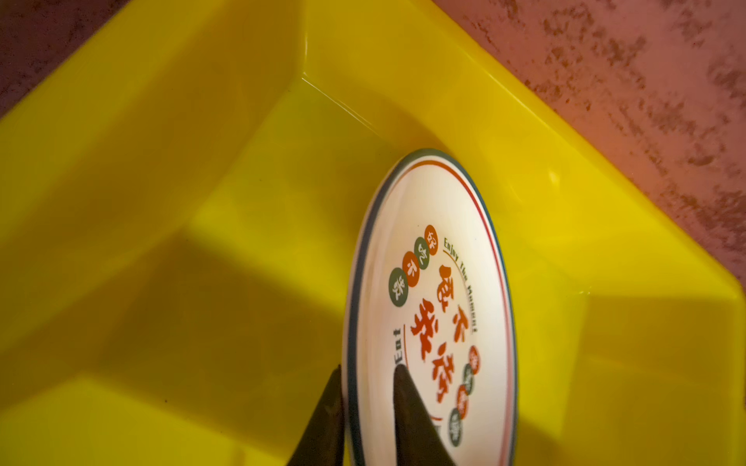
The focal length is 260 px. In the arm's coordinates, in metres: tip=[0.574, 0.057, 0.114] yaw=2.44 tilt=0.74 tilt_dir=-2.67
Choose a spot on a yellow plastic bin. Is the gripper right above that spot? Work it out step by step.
Yellow plastic bin: at (200, 151)
Where the gripper would land: (366, 381)
Gap right in the image ≈ -0.073 m
Gap up in the image ≈ 0.096 m
Image right, in the arm's axes = (cos(yaw), sin(yaw)) = (cos(2.44), sin(2.44)) = (-0.764, 0.645)
Image up, in the arm's axes = (-sin(yaw), cos(yaw)) = (-0.645, -0.764)
Move = gap right × image right + gap up × image up = -0.073 × (-0.764, 0.645) + 0.096 × (-0.645, -0.764) = (-0.006, -0.120) m
Target = tip + move = (0.574, 0.057) + (-0.006, -0.120) = (0.568, -0.063) m
Distance to move = √((-0.006)² + (-0.120)²) = 0.120 m
Lined up (within 0.02 m)? 0.120 ≥ 0.02, so no
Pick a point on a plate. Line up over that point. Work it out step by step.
Plate: at (428, 316)
Where the gripper would land: (366, 381)
Gap right in the image ≈ 0.048 m
Gap up in the image ≈ 0.018 m
Image right, in the arm's axes = (cos(yaw), sin(yaw)) = (cos(2.44), sin(2.44)) = (-0.764, 0.645)
Image up, in the arm's axes = (-sin(yaw), cos(yaw)) = (-0.645, -0.764)
Move = gap right × image right + gap up × image up = 0.048 × (-0.764, 0.645) + 0.018 × (-0.645, -0.764) = (-0.048, 0.017) m
Target = tip + move = (0.574, 0.057) + (-0.048, 0.017) = (0.526, 0.074) m
Distance to move = √((-0.048)² + 0.017²) = 0.051 m
Already lined up (within 0.02 m)? 0.051 ≥ 0.02, so no
